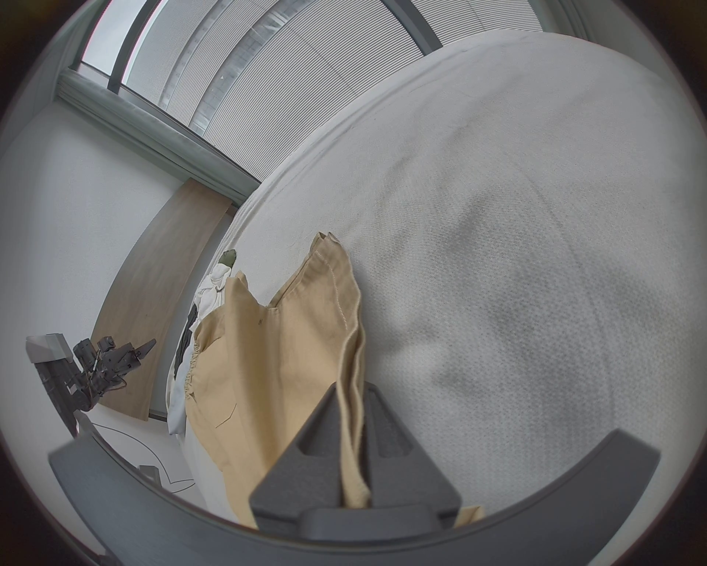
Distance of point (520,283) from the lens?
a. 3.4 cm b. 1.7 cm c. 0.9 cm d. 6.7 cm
d
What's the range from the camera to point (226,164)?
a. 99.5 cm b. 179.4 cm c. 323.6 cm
a
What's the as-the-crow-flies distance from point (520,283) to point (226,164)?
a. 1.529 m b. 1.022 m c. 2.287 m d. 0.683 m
a
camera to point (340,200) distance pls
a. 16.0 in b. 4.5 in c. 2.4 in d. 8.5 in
d
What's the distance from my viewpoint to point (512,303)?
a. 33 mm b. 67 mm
b
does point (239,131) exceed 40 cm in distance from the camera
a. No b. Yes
b
